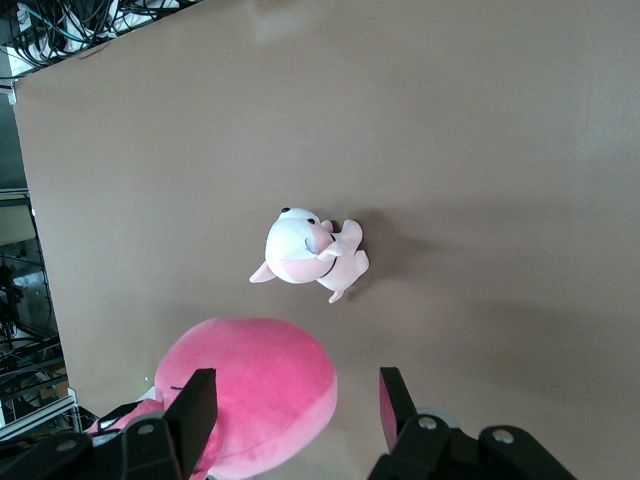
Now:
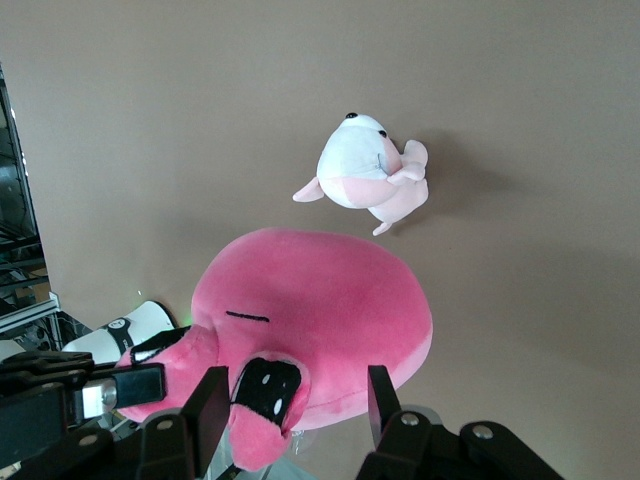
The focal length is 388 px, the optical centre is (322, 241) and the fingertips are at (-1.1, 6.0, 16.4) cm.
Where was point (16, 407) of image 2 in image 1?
[10, 463]
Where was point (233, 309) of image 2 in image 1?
[175, 384]
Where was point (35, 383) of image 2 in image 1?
[28, 448]
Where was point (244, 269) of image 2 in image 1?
[185, 353]
